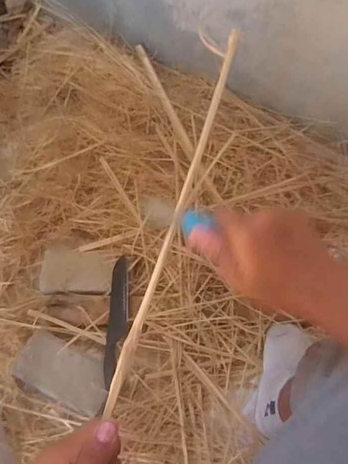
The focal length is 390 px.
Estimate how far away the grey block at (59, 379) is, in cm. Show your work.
Edges: (15, 356), (104, 403)
Real size ≈ 20.3 cm
Apparent size = √((104 − 15)² + (403 − 356)²) = 101 px
Depth = focal length × real size ÷ apparent size = 390 × 20.3 ÷ 101 = 78.4 cm
